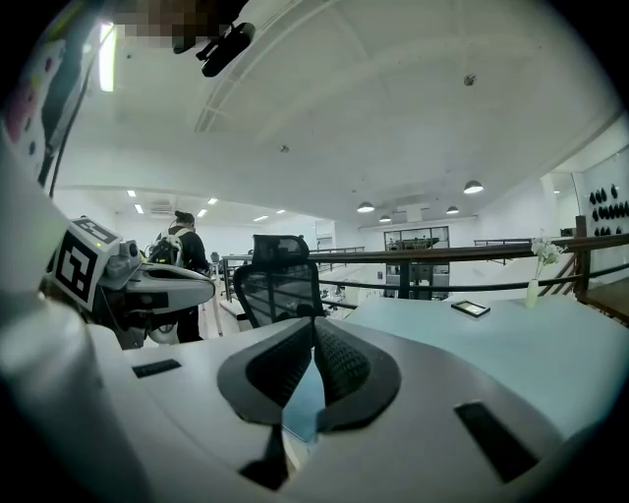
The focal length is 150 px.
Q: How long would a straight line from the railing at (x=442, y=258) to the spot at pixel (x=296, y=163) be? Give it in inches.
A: 139.5 inches
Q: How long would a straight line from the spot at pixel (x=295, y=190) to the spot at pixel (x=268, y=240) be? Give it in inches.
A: 135.0 inches
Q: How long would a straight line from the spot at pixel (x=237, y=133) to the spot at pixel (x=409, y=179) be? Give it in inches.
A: 188.7 inches
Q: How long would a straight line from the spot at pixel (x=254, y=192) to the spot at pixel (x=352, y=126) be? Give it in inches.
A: 99.7 inches
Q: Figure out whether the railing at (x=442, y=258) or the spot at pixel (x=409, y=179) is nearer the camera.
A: the railing at (x=442, y=258)
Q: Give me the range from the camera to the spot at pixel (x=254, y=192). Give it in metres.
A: 3.116 metres
